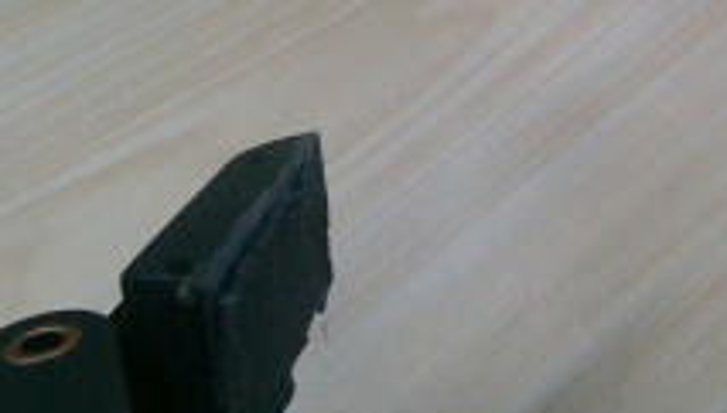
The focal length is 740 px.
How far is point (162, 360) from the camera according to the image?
7.2 centimetres

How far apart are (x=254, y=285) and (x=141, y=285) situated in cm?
1.1

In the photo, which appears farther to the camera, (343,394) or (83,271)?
(83,271)

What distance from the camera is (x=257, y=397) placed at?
0.08m

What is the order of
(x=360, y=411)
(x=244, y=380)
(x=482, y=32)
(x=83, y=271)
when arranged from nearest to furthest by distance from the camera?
(x=244, y=380), (x=360, y=411), (x=83, y=271), (x=482, y=32)

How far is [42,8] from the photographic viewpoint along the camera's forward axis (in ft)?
0.76

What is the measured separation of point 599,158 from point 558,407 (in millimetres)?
64

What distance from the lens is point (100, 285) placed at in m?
0.18

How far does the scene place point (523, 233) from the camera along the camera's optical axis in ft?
0.58

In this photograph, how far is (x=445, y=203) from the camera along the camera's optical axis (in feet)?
0.60

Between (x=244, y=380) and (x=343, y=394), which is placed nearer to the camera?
(x=244, y=380)

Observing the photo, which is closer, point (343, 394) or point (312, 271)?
point (312, 271)

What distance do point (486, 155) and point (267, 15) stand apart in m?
0.08

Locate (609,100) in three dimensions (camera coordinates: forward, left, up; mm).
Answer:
(193, -67, 29)

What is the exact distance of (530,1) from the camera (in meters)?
0.21

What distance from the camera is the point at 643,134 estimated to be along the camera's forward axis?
187 millimetres

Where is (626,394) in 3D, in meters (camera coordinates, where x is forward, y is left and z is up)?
(0.156, -0.057, -0.041)

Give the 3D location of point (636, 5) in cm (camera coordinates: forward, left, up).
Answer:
(20.8, -8.1, 6.0)

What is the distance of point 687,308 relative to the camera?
6.43 inches

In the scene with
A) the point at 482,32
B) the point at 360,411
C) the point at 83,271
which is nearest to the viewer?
the point at 360,411

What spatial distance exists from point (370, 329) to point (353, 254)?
0.02 meters

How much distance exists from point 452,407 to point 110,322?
100mm

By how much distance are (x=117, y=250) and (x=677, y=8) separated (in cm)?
16.6
